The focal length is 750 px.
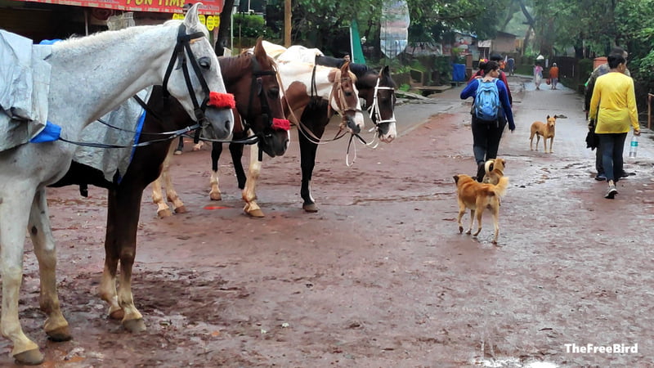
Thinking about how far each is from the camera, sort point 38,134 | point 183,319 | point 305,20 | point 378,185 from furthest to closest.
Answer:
point 305,20, point 378,185, point 183,319, point 38,134

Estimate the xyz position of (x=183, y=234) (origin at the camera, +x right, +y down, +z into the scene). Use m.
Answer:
(-1.65, 0.58, 8.60)

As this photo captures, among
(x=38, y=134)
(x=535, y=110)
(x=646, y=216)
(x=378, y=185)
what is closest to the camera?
(x=38, y=134)

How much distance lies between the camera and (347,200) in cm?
1084

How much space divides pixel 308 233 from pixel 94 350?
397 cm

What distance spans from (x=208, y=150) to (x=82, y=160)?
10528 millimetres

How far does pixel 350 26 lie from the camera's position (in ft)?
76.1

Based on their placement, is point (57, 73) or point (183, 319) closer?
point (57, 73)

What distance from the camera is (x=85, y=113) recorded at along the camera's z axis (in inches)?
188

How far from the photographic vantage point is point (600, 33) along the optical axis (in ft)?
116

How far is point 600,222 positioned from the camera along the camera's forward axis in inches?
381

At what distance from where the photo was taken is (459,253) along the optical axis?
315 inches

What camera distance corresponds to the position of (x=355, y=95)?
9.38 meters

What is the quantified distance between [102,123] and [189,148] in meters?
10.6

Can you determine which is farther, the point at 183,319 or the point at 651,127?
the point at 651,127

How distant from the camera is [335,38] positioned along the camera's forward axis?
90.0ft

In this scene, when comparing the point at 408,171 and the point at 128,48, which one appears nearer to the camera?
the point at 128,48

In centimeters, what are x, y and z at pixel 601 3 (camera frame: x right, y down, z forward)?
(1290, -848, 3525)

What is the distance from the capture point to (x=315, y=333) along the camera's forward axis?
552 cm

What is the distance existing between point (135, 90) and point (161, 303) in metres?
1.95

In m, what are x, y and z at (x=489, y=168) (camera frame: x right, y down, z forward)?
(2.07, -0.20, 9.55)

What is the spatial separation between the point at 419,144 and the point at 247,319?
1278cm

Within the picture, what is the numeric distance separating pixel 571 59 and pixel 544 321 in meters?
57.6
